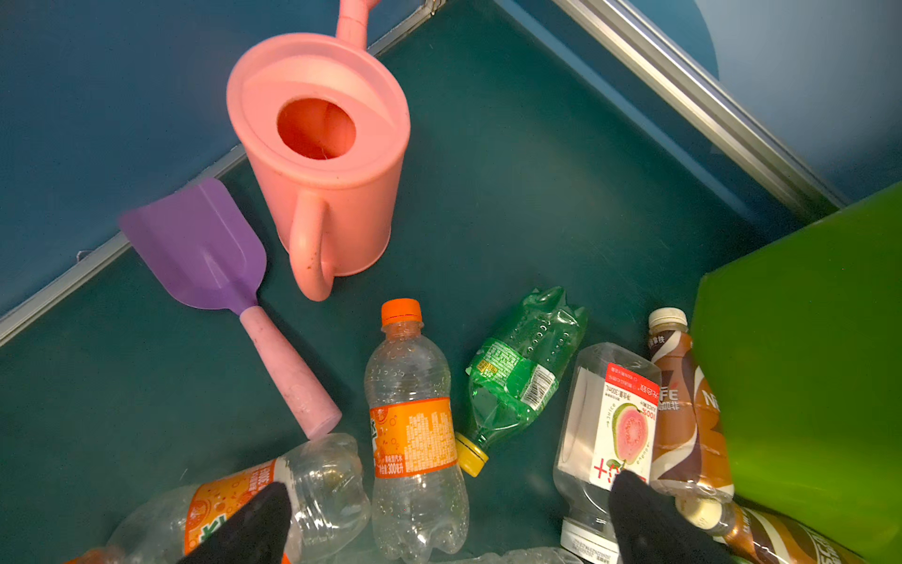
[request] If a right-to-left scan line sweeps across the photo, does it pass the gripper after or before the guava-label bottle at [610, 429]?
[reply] After.
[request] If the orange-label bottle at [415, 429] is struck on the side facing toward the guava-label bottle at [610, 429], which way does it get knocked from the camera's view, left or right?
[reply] Left.
